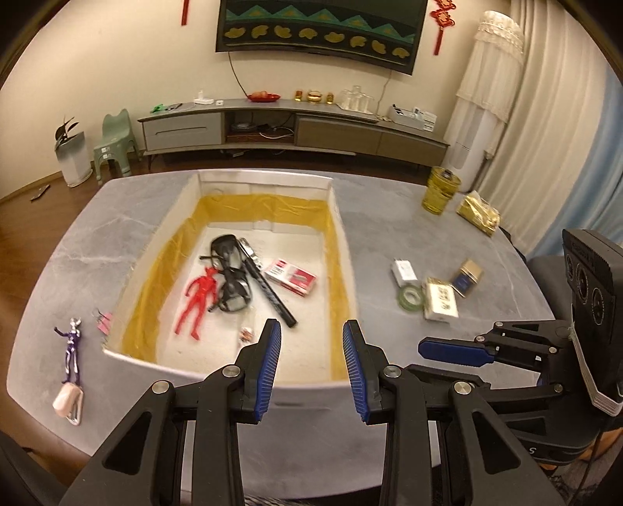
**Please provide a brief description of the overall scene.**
A grey table holds a white container with several small objects inside, and further small items lie around it. Black gripper jaws with blue pads extend into the foreground. In the background, a low cabinet stands beneath a wall-mounted screen, with curtains to the right.

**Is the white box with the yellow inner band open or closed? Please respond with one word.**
Open

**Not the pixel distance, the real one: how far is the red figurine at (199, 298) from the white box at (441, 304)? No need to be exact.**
About 37 centimeters apart.

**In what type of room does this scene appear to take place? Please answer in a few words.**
A living room

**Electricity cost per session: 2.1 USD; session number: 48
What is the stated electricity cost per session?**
The stated electricity cost per session is 2.1 USD.

